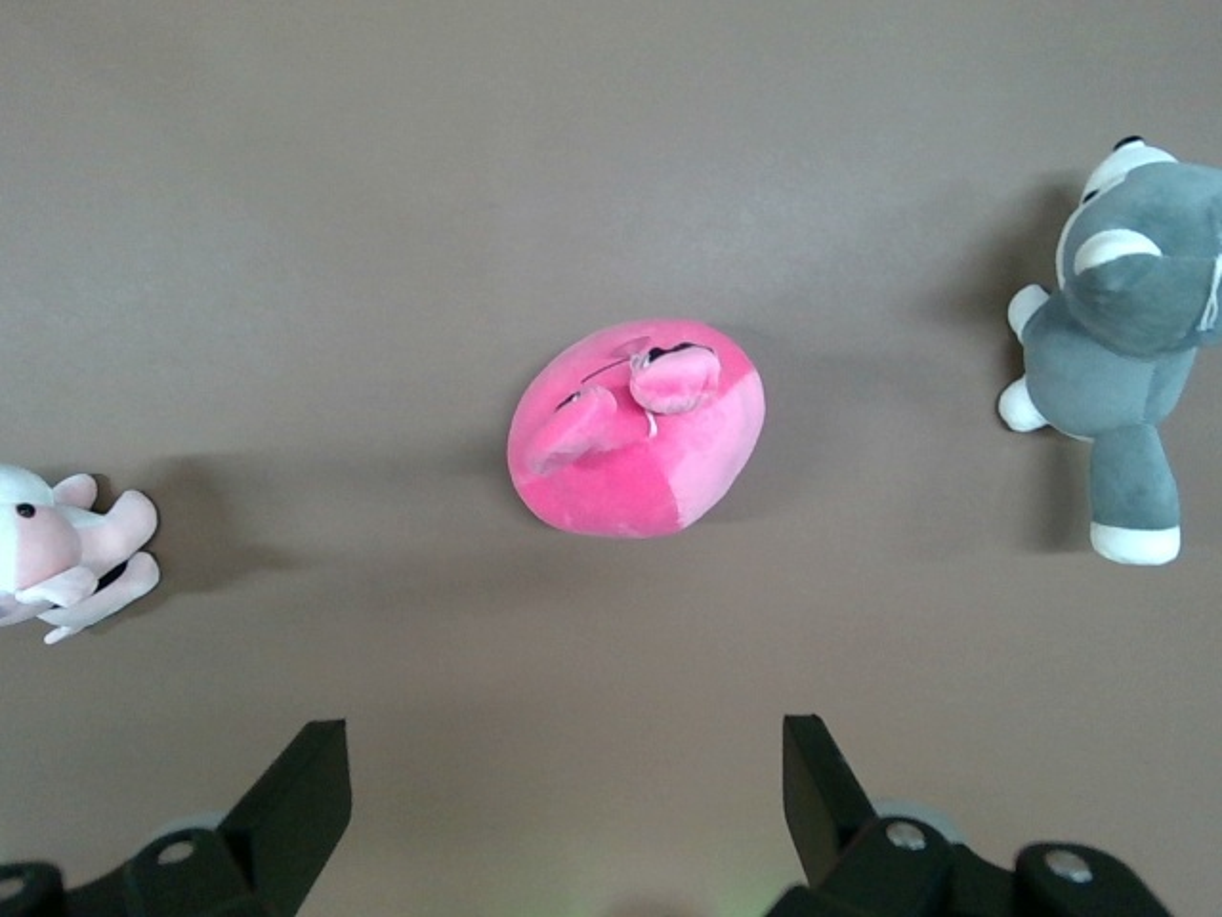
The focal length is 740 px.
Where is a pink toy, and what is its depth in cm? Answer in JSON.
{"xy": [634, 430], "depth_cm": 44.6}
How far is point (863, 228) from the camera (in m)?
0.565
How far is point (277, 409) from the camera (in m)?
0.612
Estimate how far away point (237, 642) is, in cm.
64.9
